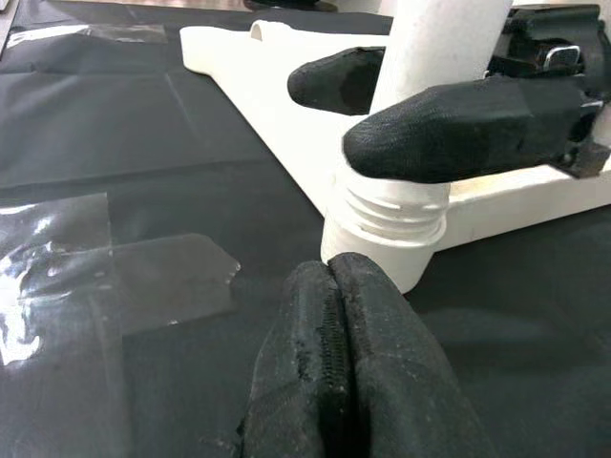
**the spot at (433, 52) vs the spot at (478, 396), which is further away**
the spot at (478, 396)

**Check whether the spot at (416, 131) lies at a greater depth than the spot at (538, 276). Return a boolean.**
false

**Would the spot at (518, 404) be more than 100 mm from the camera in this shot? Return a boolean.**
true

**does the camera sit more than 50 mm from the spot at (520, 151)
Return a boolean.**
true

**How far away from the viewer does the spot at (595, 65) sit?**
116 mm

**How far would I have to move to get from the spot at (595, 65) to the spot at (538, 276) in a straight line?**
142 mm

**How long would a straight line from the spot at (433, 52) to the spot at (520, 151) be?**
37 mm

